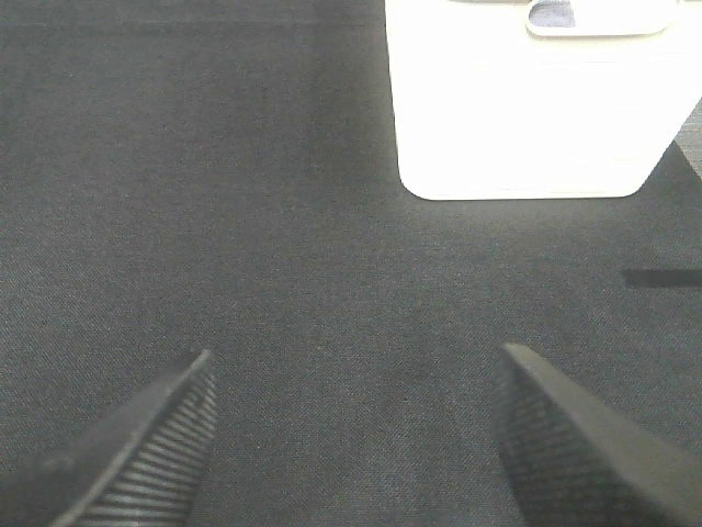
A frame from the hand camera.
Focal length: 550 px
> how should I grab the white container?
Open the jaws, pinch its rim or the edge of its handle cutout, and lift it slowly so it stays level.
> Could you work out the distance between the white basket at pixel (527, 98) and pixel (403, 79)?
approx. 3.5 inches
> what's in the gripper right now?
Nothing, it's empty.
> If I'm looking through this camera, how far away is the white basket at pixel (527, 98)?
approx. 15.3 inches
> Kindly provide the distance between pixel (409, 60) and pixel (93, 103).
approx. 14.8 inches
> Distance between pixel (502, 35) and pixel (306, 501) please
approx. 12.3 inches
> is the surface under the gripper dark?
Yes, it's covered in a dark, fabric-like material.
